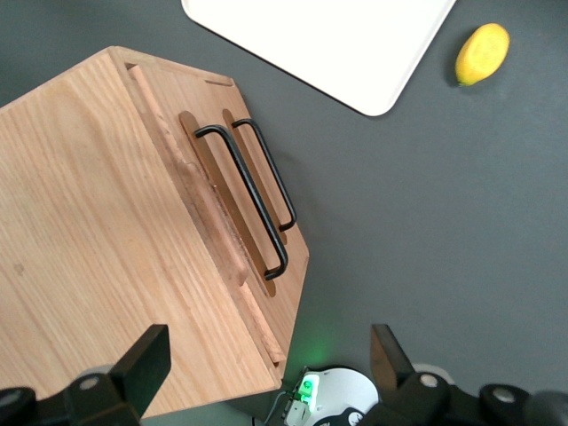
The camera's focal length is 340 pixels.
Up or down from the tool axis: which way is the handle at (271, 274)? down
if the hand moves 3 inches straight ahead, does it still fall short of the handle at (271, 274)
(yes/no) yes
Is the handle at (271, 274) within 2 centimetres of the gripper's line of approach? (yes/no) no
